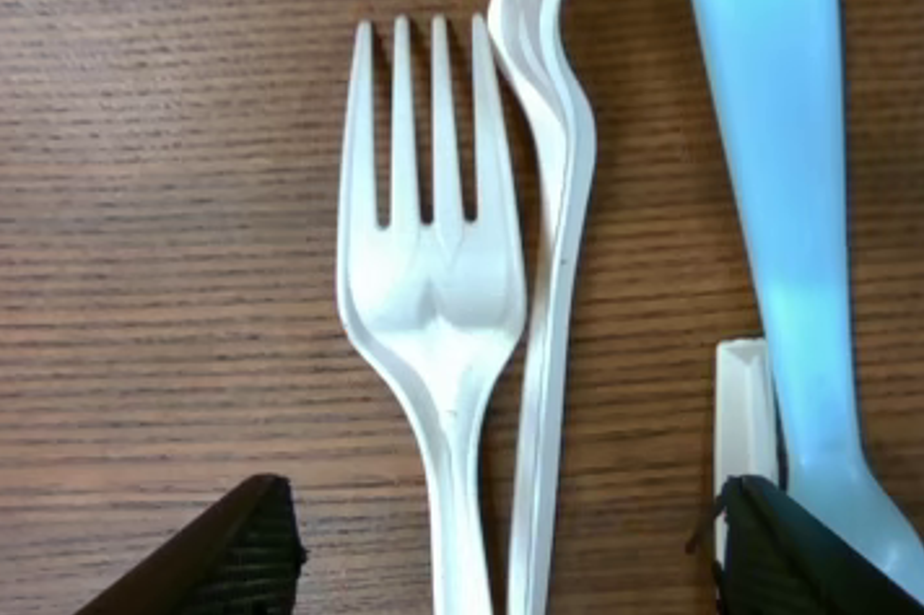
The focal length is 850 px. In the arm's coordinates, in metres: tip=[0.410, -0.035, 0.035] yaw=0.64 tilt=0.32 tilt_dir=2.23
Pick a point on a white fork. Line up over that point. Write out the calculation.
White fork: pixel (439, 297)
Where the gripper would land: (511, 384)
Gap right in the picture ≈ -0.010 m
Gap up in the picture ≈ 0.016 m
Picture right, in the arm's axes = (cos(yaw), sin(yaw)) = (cos(0.64), sin(0.64)) = (0.802, 0.597)
Picture up, in the arm's axes = (-sin(yaw), cos(yaw)) = (-0.597, 0.802)
Move = gap right × picture right + gap up × picture up = -0.010 × (0.802, 0.597) + 0.016 × (-0.597, 0.802) = (-0.018, 0.007) m
New position = tip + move = (0.410, -0.035) + (-0.018, 0.007) = (0.392, -0.028) m
Length of the move = √((-0.018)² + 0.007²) = 0.019 m
Lined up before moving (within 0.02 m)? 0.019 < 0.02, so yes
